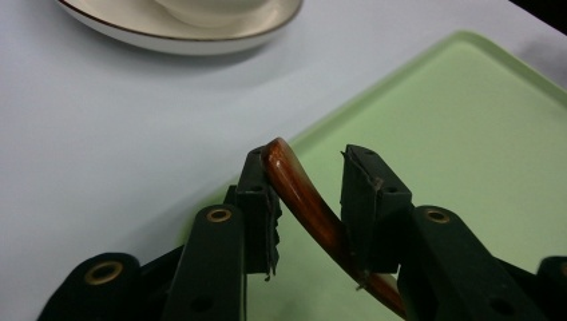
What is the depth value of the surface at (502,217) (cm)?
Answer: 19.0
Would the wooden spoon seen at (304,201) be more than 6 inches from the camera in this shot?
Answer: no
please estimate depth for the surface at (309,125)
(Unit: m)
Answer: 0.195
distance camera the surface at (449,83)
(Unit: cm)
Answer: 26.3
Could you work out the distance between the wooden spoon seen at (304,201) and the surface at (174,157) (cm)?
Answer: 9.7
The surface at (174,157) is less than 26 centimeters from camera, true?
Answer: yes
